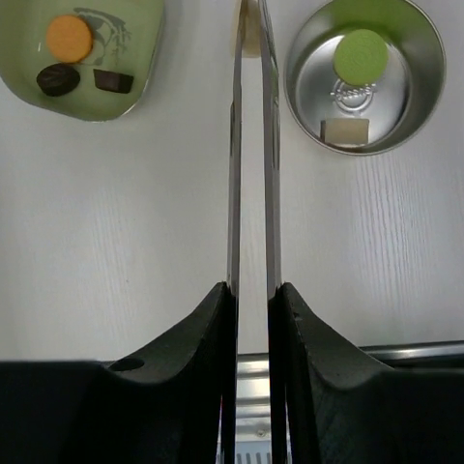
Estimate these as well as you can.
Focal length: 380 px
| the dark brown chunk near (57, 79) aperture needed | 3.5 centimeters. |
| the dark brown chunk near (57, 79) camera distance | 33.9 centimeters. |
